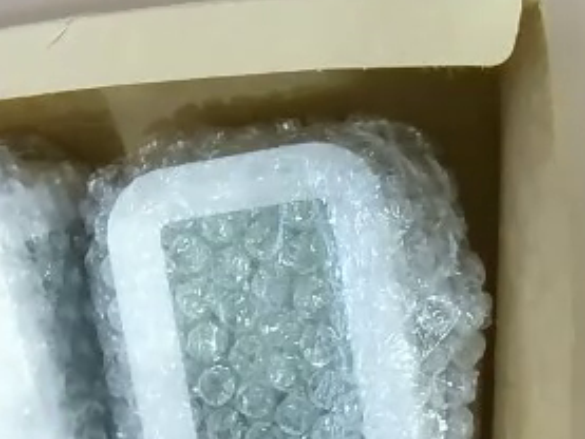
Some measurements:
From the camera's viewpoint, the closer of the surface at x=275, y=188 and the surface at x=467, y=55 is the surface at x=467, y=55.
Between the surface at x=307, y=345 and the surface at x=28, y=269, the distance is seven centimetres.
Along the camera's viewing axis, the surface at x=524, y=317 is sixteen centimetres out.
The real-world distance between the surface at x=467, y=55 and the surface at x=275, y=188 is approximately six centimetres.
In camera coordinates, the surface at x=28, y=269 has a depth of seventeen centimetres.
A straight line from the surface at x=193, y=271 to the surface at x=524, y=317 would be seven centimetres long.
The surface at x=193, y=271 sits seventeen centimetres from the camera.
